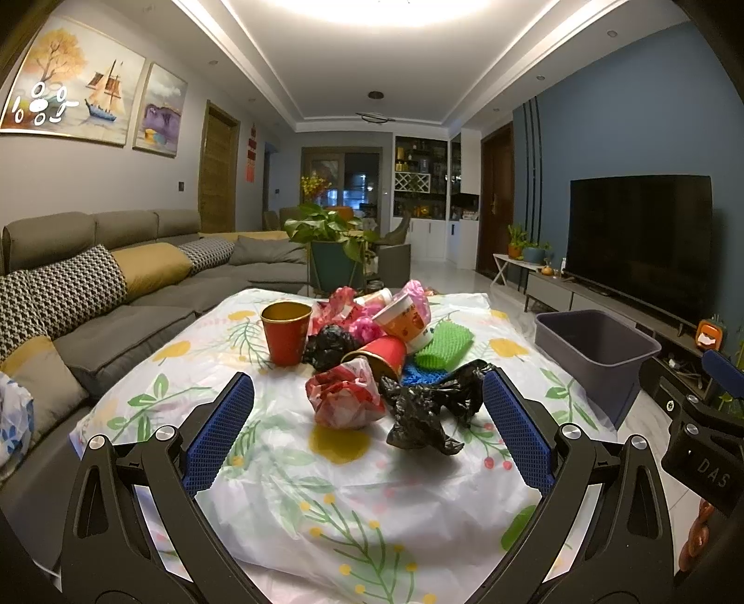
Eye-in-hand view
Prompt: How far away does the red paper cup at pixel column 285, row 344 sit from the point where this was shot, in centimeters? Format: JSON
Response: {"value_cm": 39.9}

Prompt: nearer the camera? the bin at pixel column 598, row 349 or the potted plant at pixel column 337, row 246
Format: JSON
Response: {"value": "bin"}

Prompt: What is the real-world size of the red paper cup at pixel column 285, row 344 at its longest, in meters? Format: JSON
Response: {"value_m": 0.101}

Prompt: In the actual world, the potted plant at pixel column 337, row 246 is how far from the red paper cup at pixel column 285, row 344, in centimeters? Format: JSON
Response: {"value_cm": 46.2}

